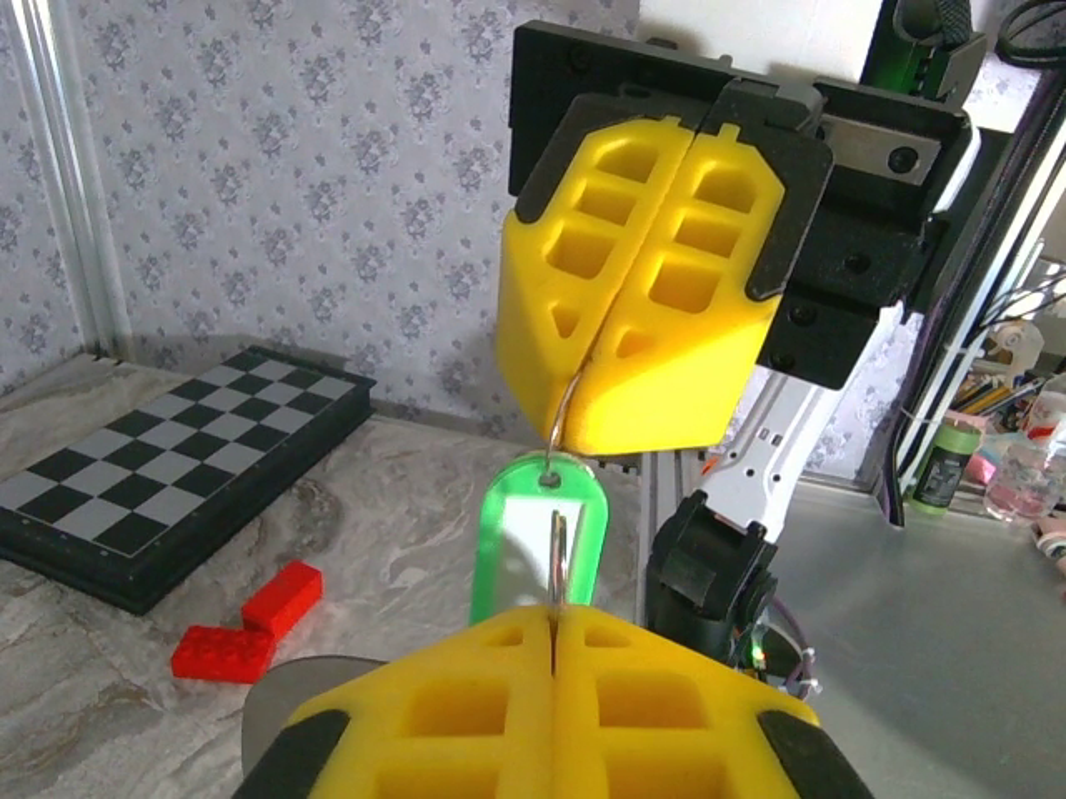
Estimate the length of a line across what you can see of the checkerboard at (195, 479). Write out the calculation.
Physical span ~ 36.2 cm
Endpoints: (32, 568), (371, 385)
Span in pixels = sqrt((371 - 32)**2 + (568 - 385)**2) = 385 px
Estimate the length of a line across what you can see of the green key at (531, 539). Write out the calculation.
Physical span ~ 2.1 cm
Endpoints: (480, 534), (602, 547)
Span in pixels = sqrt((602 - 480)**2 + (547 - 534)**2) = 123 px
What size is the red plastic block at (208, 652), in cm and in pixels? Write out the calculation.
Physical span ~ 6.6 cm
Endpoints: (176, 650), (270, 658)
Span in pixels = sqrt((270 - 176)**2 + (658 - 650)**2) = 94 px
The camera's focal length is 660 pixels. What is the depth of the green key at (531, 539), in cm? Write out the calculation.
Depth = focal length * physical span / span in pixels = 660 * 2.1 / 123 = 11.3 cm
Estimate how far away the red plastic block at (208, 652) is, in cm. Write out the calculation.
Depth = focal length * physical span / span in pixels = 660 * 6.6 / 94 = 46.3 cm
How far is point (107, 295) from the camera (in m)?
0.848
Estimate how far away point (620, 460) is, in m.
0.816
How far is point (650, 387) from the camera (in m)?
0.106
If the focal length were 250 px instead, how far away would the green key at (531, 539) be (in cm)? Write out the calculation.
Depth = focal length * physical span / span in pixels = 250 * 2.1 / 123 = 4.3 cm
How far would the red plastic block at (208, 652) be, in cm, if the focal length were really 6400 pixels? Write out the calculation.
Depth = focal length * physical span / span in pixels = 6400 * 6.6 / 94 = 449.4 cm
